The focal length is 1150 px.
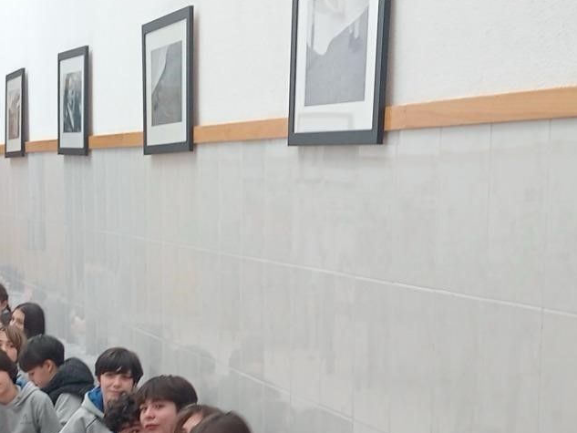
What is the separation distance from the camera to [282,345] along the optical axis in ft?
13.4

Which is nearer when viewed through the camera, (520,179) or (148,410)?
(520,179)

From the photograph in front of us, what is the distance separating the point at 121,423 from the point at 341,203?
1625 mm

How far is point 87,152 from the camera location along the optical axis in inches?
264

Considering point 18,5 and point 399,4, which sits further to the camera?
point 18,5

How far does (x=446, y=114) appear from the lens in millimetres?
3009

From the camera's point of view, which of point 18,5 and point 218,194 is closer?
point 218,194

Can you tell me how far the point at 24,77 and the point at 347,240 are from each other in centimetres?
539

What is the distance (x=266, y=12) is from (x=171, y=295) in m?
1.57

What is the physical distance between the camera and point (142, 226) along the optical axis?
18.8 ft

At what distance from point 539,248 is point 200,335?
2.50 m

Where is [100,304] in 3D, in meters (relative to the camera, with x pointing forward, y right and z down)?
(6.48, -1.06, 0.50)

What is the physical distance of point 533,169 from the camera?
8.70 ft

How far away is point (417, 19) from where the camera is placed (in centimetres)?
322

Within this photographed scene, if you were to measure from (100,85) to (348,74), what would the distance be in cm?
328

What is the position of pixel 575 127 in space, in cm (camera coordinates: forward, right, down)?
(251, 62, -19)

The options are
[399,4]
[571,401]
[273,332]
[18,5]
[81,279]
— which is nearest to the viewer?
[571,401]

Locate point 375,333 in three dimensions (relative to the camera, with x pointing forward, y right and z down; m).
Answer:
(3.40, 0.26, 0.35)

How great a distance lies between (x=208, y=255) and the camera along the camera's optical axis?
484 cm

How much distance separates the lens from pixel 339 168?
3.67 m

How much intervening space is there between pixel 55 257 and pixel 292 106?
3951mm

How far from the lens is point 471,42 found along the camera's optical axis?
2.94m

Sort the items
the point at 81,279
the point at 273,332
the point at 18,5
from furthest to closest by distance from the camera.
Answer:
the point at 18,5, the point at 81,279, the point at 273,332
